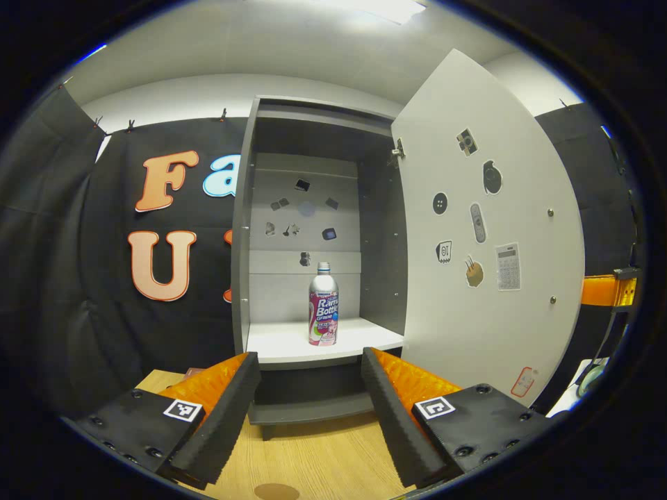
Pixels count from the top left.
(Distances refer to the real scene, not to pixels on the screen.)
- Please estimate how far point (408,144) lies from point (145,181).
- 38.0 in.
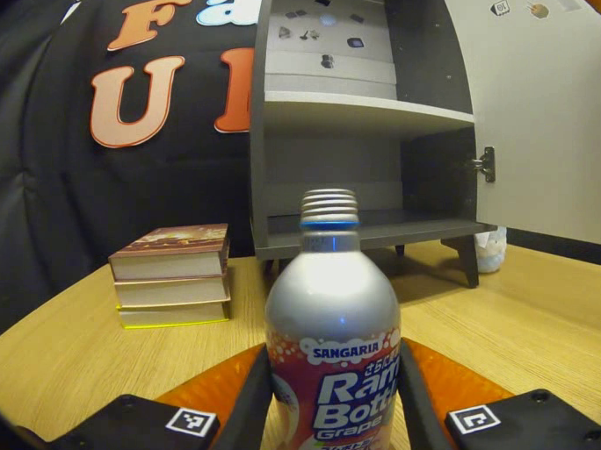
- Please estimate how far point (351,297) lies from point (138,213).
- 29.5 in.
